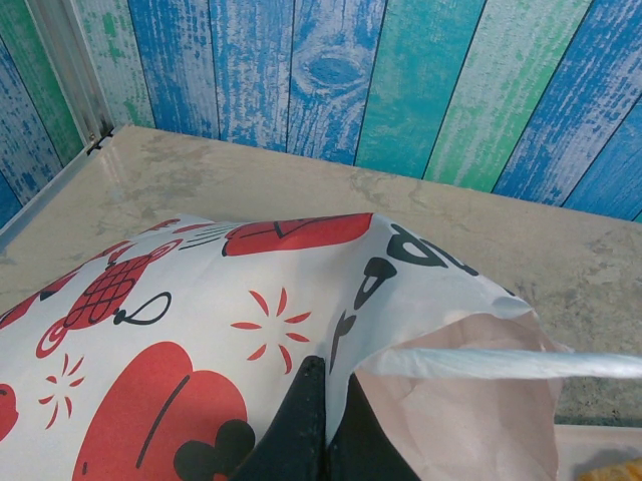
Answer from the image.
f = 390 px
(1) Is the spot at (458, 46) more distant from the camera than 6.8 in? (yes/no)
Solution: Yes.
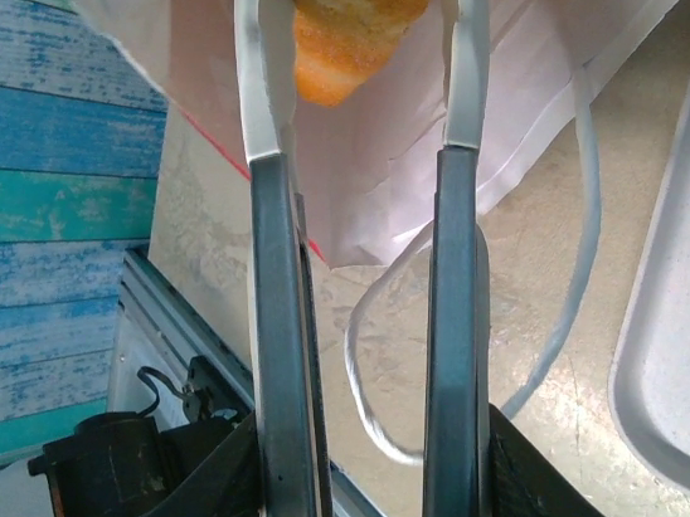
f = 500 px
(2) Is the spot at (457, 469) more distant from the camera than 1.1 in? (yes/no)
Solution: Yes.
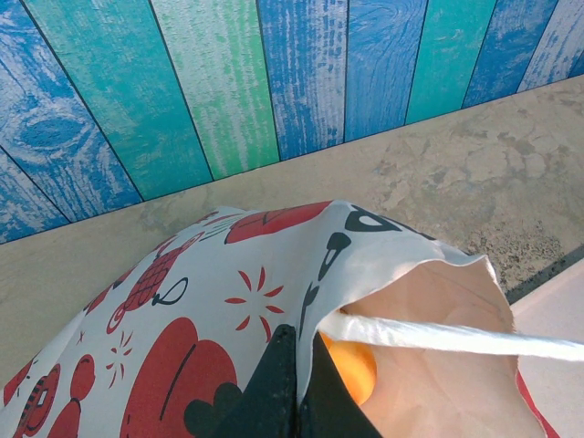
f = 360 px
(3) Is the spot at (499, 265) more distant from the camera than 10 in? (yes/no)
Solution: Yes.
